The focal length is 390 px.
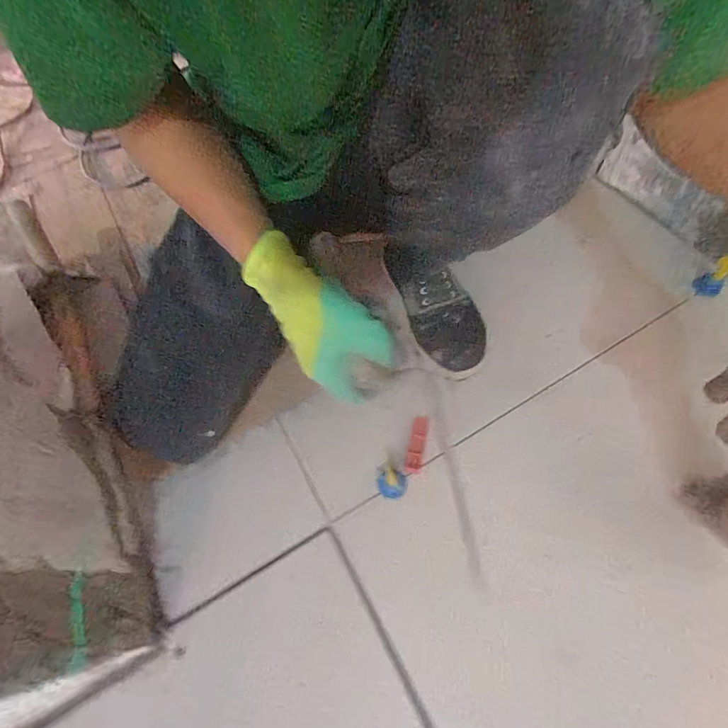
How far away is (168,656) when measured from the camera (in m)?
0.404

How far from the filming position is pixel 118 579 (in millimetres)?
394

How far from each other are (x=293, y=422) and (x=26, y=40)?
393mm

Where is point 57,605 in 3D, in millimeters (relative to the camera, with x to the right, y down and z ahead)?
(-253, 199, 325)

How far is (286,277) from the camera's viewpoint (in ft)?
1.041

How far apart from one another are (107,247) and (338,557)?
0.636 meters

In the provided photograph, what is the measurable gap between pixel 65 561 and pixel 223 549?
6.07 inches

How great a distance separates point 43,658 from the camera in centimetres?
30.2

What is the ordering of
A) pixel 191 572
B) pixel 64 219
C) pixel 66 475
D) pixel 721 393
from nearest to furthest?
pixel 721 393 → pixel 66 475 → pixel 191 572 → pixel 64 219

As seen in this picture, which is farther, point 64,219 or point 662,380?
point 64,219

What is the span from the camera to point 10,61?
3.211 feet

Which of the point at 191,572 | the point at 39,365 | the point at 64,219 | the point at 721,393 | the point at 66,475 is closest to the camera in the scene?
the point at 721,393

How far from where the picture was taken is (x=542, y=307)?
0.579 m

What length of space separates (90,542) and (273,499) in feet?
0.601

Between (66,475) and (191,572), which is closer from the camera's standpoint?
(66,475)

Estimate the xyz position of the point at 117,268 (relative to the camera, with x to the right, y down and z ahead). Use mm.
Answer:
(-412, -159, 658)

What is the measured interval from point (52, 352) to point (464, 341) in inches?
22.16

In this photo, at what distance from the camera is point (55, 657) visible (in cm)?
31.0

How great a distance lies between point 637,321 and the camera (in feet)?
1.756

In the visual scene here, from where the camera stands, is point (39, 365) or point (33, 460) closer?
point (33, 460)

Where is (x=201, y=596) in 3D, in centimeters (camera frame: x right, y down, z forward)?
(-17.7, 25.4, 43.0)

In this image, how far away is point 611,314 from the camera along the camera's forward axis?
1.782ft
